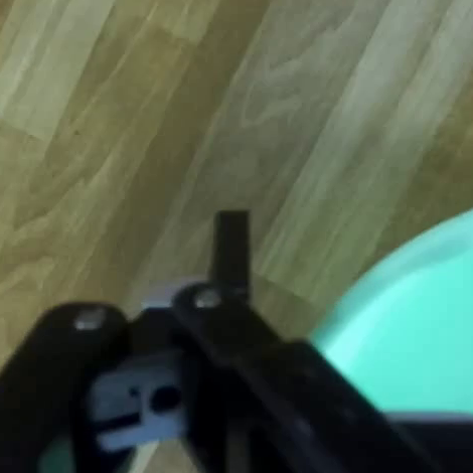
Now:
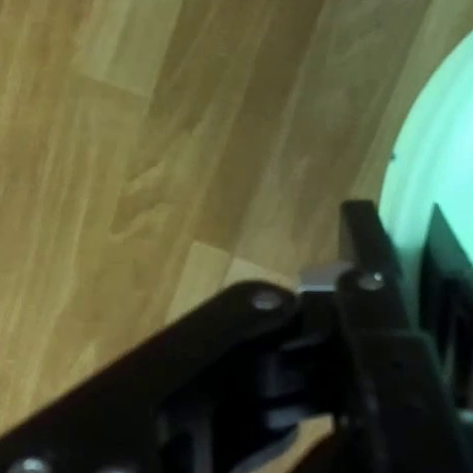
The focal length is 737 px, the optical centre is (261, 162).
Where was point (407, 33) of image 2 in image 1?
[325, 103]
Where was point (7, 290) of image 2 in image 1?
out of view
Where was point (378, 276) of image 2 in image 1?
on the gripper
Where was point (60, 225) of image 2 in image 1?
out of view
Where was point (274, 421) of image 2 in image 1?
on the gripper
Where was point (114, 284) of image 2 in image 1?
out of view
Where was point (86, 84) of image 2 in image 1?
out of view
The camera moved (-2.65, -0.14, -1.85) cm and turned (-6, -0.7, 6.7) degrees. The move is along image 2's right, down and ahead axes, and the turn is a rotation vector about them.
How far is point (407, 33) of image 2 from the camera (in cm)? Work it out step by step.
Same point in image 1: (325, 103)
Lens distortion: small
With the camera's turn undone = (325, 103) rotated by (6, 0.7, -6.7) degrees = (323, 17)
Shift in x = 323 - 407 = -84 px
Pixels from centre = 323 - 261 = 62 px
Depth = (focal length * move right - pixels from centre * move ahead) / shift = (737 * (-2.65) - 62 * (-1.85)) / (-84) = (-1953.05 - (-114.7)) / (-84) = -1838.35 / (-84) = 21.9 cm
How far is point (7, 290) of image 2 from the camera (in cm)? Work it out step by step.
Same point in image 1: out of view, so can't triangulate
Estimated depth ~ 26.0 cm
